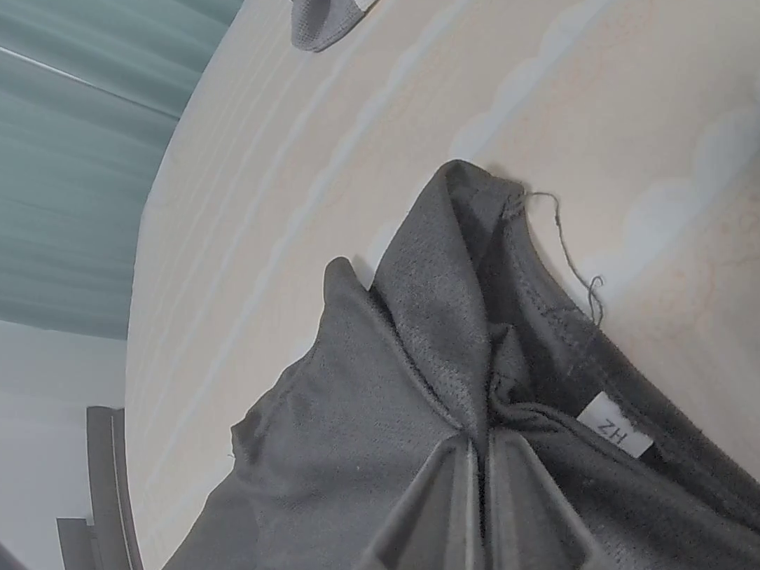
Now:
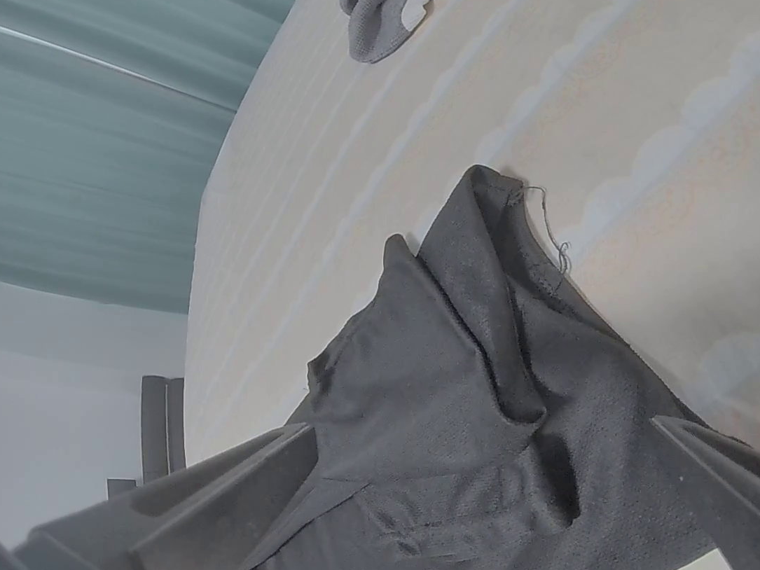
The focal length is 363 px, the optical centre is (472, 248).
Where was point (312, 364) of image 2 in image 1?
[237, 428]
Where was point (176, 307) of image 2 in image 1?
[120, 335]
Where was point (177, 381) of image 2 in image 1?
[121, 414]
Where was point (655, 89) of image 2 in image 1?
[711, 58]
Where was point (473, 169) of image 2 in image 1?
[450, 165]
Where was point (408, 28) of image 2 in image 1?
[362, 7]
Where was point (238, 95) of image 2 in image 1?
[182, 101]
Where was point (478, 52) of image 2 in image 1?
[450, 23]
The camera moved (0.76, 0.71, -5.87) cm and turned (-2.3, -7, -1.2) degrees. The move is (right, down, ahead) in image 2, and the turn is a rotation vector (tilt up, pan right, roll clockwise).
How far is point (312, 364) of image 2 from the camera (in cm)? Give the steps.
Match in image 1: (237, 428)
Lens distortion: too large to triangulate
Depth by eye: about 24.9 cm
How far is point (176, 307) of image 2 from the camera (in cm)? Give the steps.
Match in image 1: (120, 335)
Lens distortion: too large to triangulate
Depth by eye: about 205.8 cm
